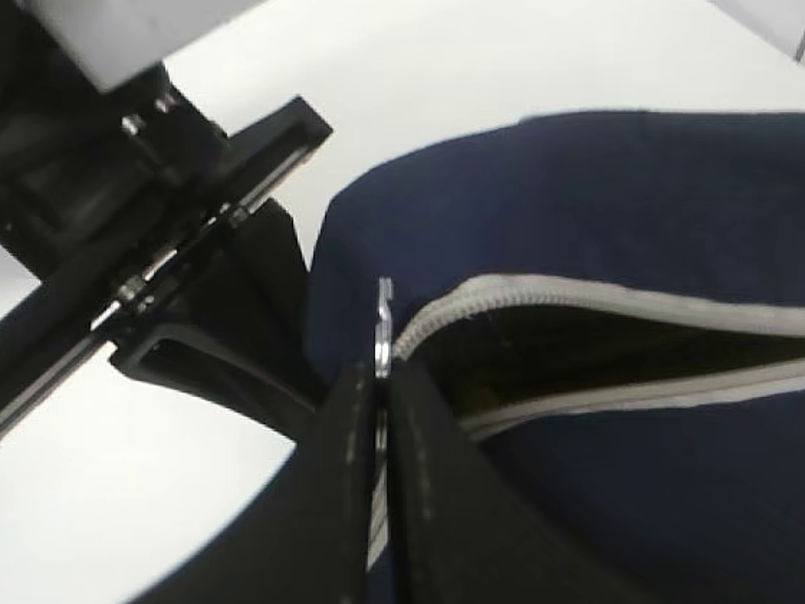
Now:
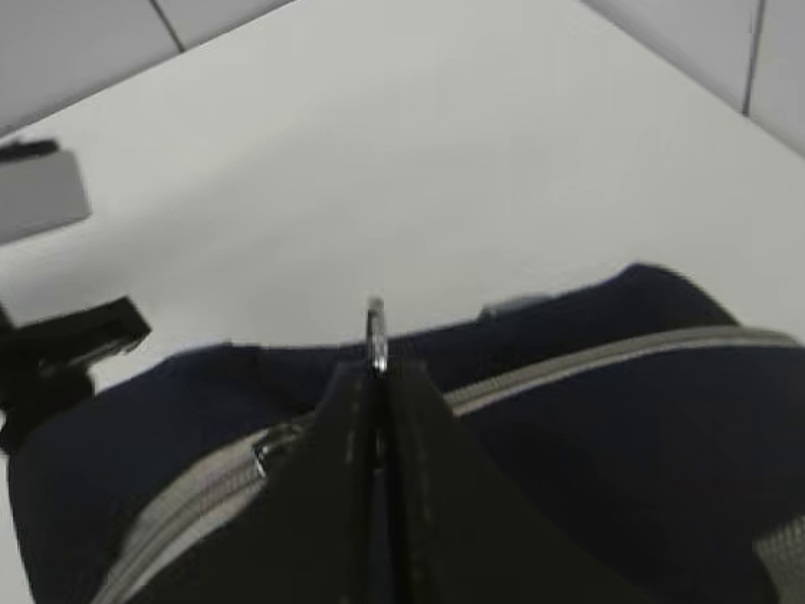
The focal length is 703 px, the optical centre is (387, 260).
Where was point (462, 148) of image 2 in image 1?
[517, 99]
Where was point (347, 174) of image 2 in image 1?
[398, 119]
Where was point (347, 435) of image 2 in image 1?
on the gripper
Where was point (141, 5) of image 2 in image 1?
out of view
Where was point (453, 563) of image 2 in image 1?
on the gripper
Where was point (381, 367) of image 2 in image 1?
on the gripper
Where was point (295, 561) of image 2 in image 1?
on the gripper
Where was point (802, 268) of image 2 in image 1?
out of view
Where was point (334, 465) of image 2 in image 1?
on the gripper
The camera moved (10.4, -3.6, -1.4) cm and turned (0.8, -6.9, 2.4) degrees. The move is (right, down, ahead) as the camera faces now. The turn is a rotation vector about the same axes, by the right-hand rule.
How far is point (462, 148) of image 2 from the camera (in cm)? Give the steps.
Match in image 1: (517, 99)
Lens distortion: small
With the camera's turn undone = (517, 99) rotated by (-0.8, 6.9, -2.4) degrees = (599, 97)
Parallax in x = 599 − 462 = 137 px
Pixels from centre = 599 − 387 = 212 px
Depth = (focal length × move right − pixels from centre × move ahead) / parallax = (703 × 10.4 − 212 × (-1.4)) / 137 = (7311.2 − (-296.8)) / 137 = 7608 / 137 = 55.5 cm
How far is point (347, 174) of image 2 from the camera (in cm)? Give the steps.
Match in image 1: (398, 119)
Lens distortion: small
With the camera's turn undone = (398, 119) rotated by (-0.8, 6.9, -2.4) degrees = (477, 126)
Parallax in x = 477 − 347 = 130 px
Pixels from centre = 477 − 387 = 90 px
Depth = (focal length × move right − pixels from centre × move ahead) / parallax = (703 × 10.4 − 90 × (-1.4)) / 130 = (7311.2 − (-126)) / 130 = 7437.2 / 130 = 57.2 cm
